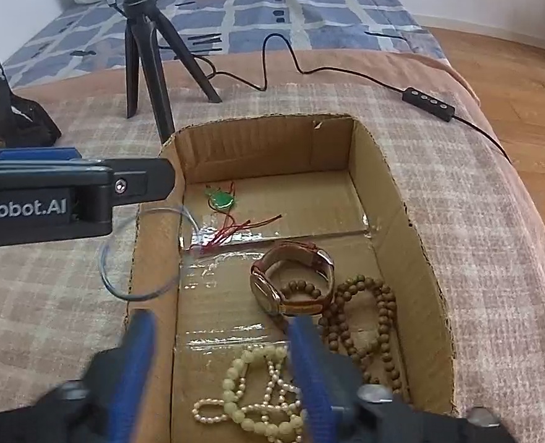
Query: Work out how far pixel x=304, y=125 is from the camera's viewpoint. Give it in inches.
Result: 12.6
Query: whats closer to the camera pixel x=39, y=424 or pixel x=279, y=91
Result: pixel x=39, y=424
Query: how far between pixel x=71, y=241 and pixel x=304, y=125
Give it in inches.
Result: 9.3
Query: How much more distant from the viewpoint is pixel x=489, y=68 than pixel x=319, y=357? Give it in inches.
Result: 43.8
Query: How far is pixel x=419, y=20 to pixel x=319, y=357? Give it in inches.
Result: 69.8
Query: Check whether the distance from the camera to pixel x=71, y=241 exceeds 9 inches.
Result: Yes
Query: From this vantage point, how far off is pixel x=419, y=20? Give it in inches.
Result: 57.2
